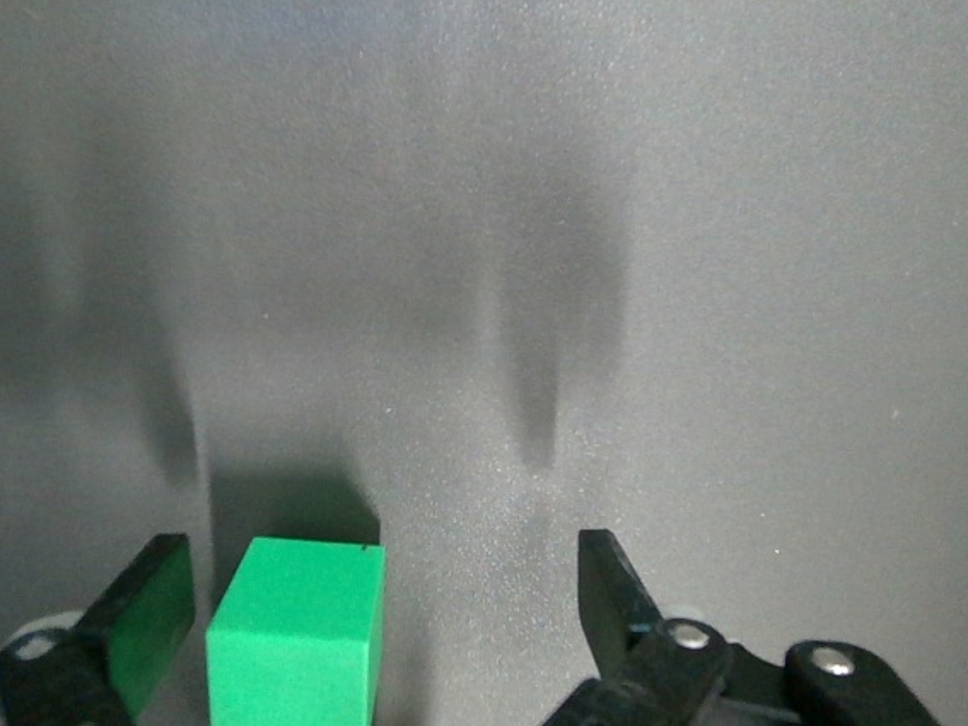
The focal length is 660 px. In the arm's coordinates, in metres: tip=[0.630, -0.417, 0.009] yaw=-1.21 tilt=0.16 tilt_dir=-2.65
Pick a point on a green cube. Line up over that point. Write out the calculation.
Green cube: at (296, 638)
Going straight down, the gripper lands at: (387, 575)
Offset right in the picture ≈ -0.019 m
Offset up in the picture ≈ 0.002 m
Picture right, in the arm's axes = (cos(yaw), sin(yaw)) = (cos(-1.21), sin(-1.21)) = (0.353, -0.936)
Picture up, in the arm's axes = (-sin(yaw), cos(yaw)) = (0.936, 0.353)
Move = offset right × picture right + offset up × picture up = -0.019 × (0.353, -0.936) + 0.002 × (0.936, 0.353) = (-0.005, 0.018) m
New position = tip + move = (0.630, -0.417) + (-0.005, 0.018) = (0.625, -0.399) m
Length of the move = √((-0.005)² + 0.018²) = 0.019 m
Lined up already (within 0.02 m)? 0.019 < 0.02, so yes
